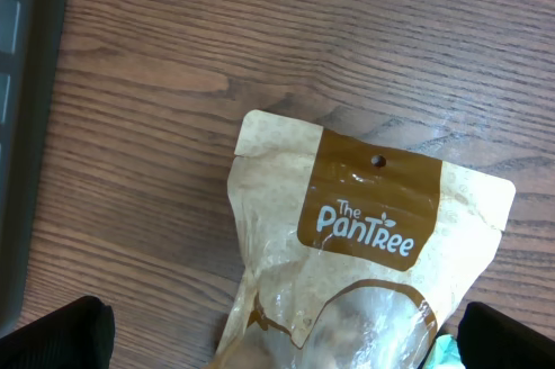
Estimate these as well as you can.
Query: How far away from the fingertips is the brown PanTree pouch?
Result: 10.0 cm
